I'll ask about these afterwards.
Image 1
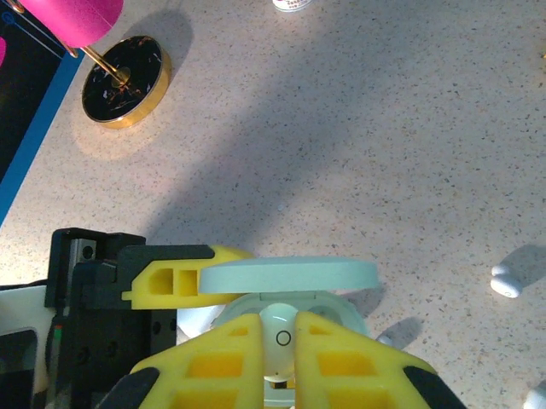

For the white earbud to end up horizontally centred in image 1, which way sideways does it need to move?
left
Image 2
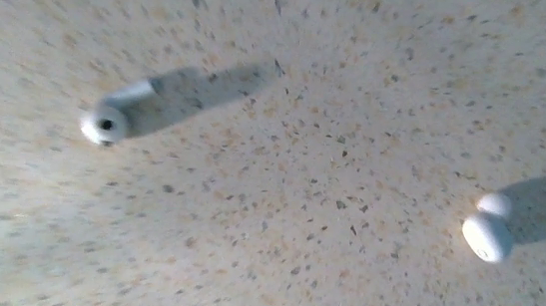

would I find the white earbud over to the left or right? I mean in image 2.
right
